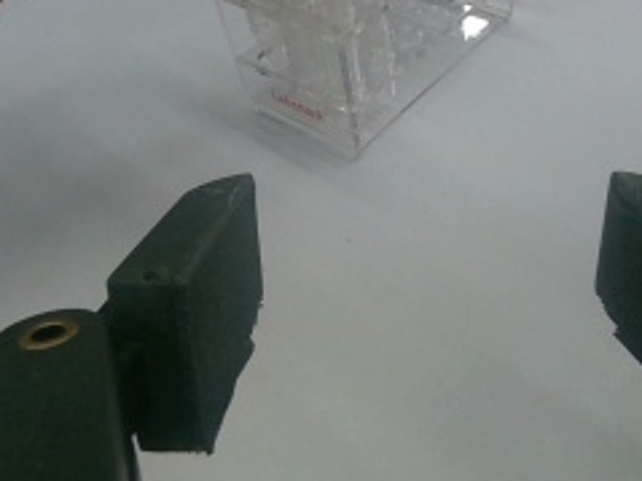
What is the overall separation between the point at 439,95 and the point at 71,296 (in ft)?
0.680

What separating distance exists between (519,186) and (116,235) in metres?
0.191

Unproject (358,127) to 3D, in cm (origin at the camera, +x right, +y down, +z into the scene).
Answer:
(1.9, -5.4, 28.0)

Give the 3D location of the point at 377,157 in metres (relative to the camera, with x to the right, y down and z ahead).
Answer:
(0.029, -0.042, 0.293)

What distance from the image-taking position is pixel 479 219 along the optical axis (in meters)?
0.258

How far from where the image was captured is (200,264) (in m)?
0.079

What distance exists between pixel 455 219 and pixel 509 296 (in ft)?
0.153

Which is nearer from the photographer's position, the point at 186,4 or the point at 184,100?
the point at 184,100

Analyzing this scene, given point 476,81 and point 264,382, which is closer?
point 264,382

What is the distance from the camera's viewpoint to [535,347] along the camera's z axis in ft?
0.707

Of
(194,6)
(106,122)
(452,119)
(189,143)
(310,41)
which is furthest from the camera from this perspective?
(194,6)

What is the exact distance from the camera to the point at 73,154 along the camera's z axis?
13.01 inches

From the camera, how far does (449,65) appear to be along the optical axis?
32.3 centimetres

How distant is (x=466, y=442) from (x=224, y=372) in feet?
0.458

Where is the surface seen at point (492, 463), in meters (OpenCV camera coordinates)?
(0.058, 0.075, 0.193)

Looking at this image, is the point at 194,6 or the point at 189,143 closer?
the point at 189,143

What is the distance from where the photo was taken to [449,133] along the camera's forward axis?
296mm

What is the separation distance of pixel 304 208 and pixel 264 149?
0.164ft

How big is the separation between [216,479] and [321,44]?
0.177 metres

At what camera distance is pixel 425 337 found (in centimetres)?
22.6

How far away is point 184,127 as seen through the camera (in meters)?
0.332

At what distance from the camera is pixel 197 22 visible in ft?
1.318

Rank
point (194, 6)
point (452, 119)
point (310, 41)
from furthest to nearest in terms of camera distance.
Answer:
point (194, 6), point (452, 119), point (310, 41)
